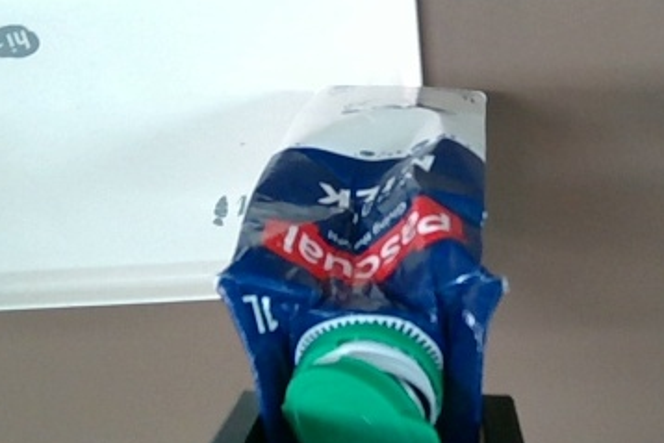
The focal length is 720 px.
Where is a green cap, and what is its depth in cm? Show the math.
Location: (358, 421)
Opposite edges: (284, 410), (436, 410)
Size in the image = 436 - 284 = 152 px
True size ~ 3.0 cm
Depth = focal length * true size / size in the image = 720 * 3.0 / 152 = 14.2 cm
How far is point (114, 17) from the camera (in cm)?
34.8
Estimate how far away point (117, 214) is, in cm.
38.0
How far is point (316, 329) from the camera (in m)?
0.140
